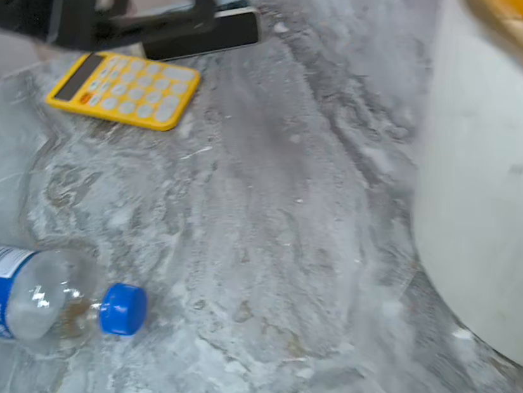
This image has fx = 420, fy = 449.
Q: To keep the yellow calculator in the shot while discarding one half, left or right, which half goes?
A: right
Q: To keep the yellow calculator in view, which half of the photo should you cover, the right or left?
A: right
